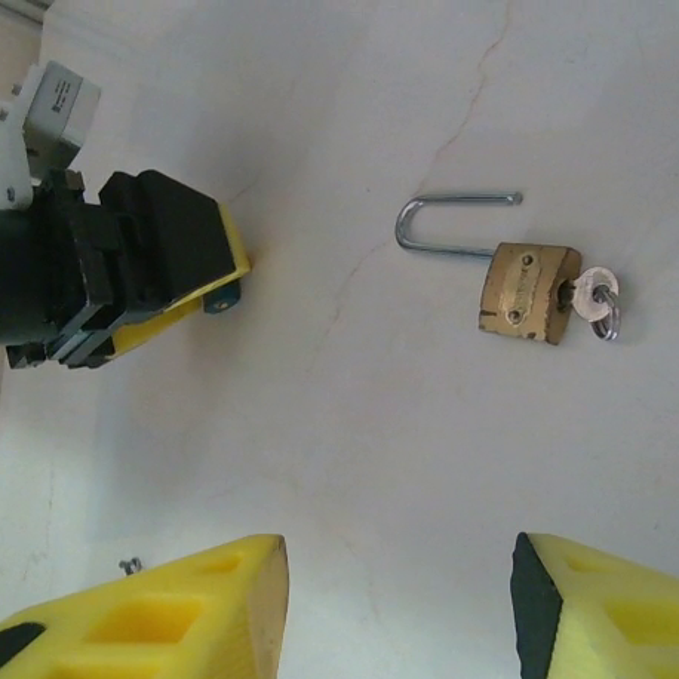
> As seen in the picture, which way should the gripper move horizontally to close the gap between itself and the brass padlock at <528, 294>?
right
> Tell me: which way should the gripper move sideways to avoid the key at <593, 294>, left or right?
left
> Is 200 mm of forward travel enough to carry the fingertips beyond the point where they line up with the key at <593, 294>? (Y/N)
Y
> Picture the gripper moving 69 mm forward the way it points: would its fingertips end up short of the brass padlock at <528, 294>? (Y/N)
Y
> Which vertical image direction gets the gripper out of the way of the key at <593, 294>?
down
